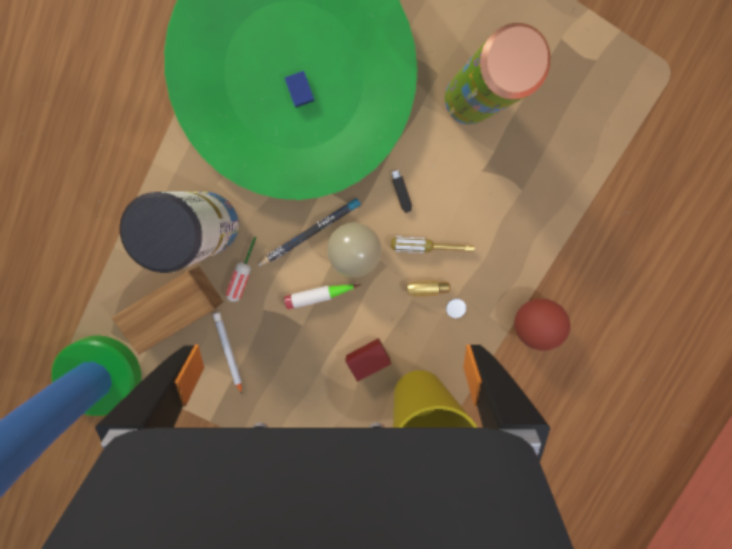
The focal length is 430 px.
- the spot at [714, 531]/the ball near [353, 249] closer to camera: the ball near [353, 249]
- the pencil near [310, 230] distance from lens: 45.8 cm
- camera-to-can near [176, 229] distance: 34.2 cm
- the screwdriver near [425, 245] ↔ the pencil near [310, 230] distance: 12.4 cm
